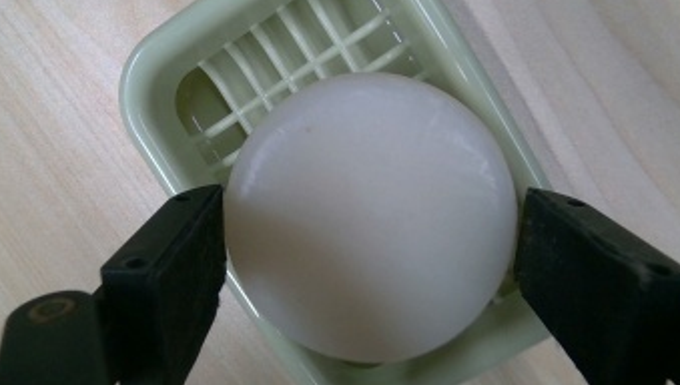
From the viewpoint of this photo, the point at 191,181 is 11.5 cm away.
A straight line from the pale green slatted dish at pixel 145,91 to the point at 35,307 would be 6.5 cm long.
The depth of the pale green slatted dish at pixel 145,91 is 11.0 cm.
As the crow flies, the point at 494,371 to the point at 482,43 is 11.1 cm.
